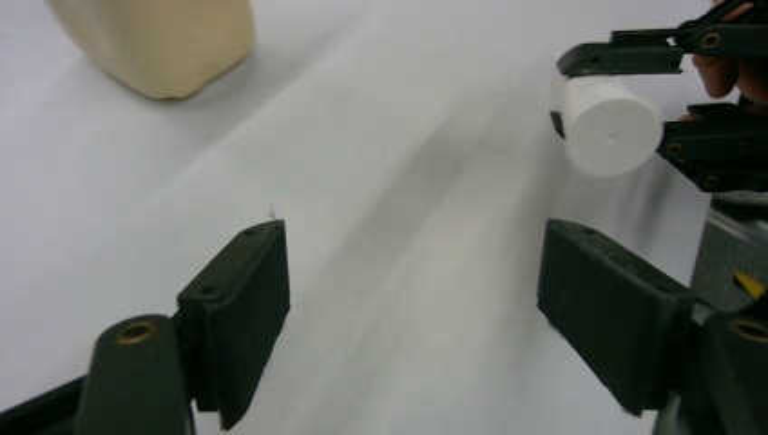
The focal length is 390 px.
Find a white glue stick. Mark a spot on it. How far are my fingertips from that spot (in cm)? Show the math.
Where the fingertips would meet: at (417, 243), depth ≈ 11.4 cm
White glue stick: at (611, 122), depth ≈ 14.5 cm
Ahead = object depth - fingertip depth = 14.5 - 11.4 = 3.1 cm
Right of the fingertips ≈ 7.5 cm
Down from the fingertips ≈ -4.3 cm
Distance = sqrt(ahead^2 + right^2 + down^2) = sqrt(3.1^2 + 7.5^2 + (-4.3)^2) = 9.2 cm
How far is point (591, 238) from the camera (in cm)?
8.9
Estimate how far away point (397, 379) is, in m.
0.173
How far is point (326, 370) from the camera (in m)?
0.170
